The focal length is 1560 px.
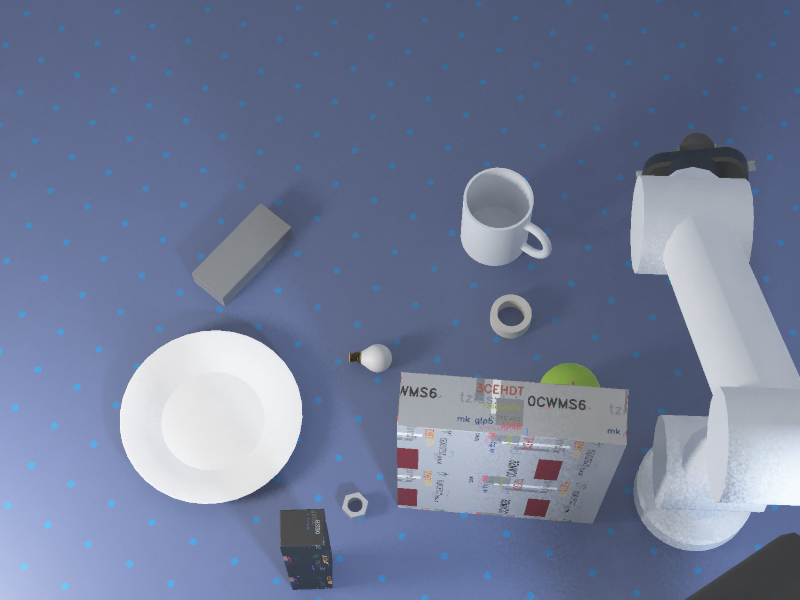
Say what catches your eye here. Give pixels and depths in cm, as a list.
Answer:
- bulb (373,358): 175.2 cm

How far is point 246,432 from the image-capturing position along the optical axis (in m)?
1.746

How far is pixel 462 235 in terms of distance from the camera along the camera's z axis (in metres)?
1.821

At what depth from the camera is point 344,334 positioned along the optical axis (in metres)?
1.796

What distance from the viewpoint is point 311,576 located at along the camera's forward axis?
162.4 centimetres

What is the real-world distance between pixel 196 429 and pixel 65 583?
218 millimetres

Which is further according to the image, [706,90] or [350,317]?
[706,90]

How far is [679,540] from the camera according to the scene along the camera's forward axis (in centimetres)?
166.8

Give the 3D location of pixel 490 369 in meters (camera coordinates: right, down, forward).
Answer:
(0.103, 0.079, 1.779)

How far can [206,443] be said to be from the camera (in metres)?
1.741

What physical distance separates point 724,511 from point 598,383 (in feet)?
0.632

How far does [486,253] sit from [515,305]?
2.71 inches

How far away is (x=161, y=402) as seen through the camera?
5.766 ft

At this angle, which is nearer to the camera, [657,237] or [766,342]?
[766,342]

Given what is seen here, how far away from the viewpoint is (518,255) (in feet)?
6.002

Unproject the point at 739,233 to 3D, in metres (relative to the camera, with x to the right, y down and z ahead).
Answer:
(0.327, -0.064, 1.502)

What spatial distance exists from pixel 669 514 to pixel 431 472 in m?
0.280

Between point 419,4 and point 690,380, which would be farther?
point 419,4
